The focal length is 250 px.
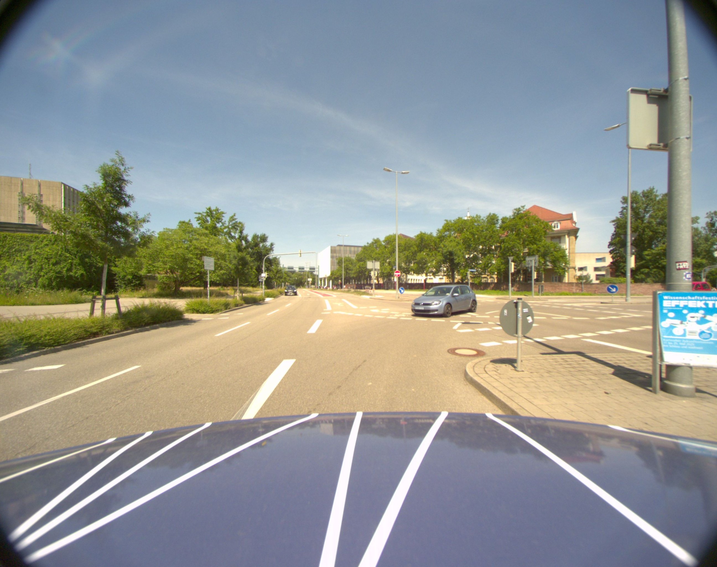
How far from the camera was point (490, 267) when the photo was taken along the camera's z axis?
2197 inches

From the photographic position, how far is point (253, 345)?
732 centimetres

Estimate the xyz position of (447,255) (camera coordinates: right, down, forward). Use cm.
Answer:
(1614, -558, 4620)

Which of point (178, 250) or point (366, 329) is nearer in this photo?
point (366, 329)

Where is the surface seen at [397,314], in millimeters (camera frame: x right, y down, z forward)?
(2060, 1541, 13655)

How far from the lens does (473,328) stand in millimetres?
9184

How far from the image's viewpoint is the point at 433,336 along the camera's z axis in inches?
313

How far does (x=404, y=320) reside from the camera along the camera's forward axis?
11.5m

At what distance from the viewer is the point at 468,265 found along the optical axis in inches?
2503

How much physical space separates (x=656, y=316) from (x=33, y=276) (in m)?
38.5

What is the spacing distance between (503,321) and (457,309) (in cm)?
838

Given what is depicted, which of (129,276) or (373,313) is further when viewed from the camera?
(129,276)

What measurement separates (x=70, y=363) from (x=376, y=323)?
29.1 ft

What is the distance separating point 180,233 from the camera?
26.1 m

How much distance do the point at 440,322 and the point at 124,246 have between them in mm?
12056

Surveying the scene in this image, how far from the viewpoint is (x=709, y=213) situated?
46427 mm

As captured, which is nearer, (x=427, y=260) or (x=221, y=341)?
(x=221, y=341)

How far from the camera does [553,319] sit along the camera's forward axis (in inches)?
427

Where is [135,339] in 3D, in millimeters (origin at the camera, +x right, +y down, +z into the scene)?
(-7524, 1773, 8437)

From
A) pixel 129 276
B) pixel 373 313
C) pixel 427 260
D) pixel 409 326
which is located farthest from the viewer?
pixel 427 260

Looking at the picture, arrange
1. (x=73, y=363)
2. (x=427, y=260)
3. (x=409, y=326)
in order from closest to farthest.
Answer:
(x=73, y=363)
(x=409, y=326)
(x=427, y=260)

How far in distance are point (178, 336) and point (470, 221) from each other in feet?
217

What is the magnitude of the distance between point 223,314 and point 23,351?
9.46 metres
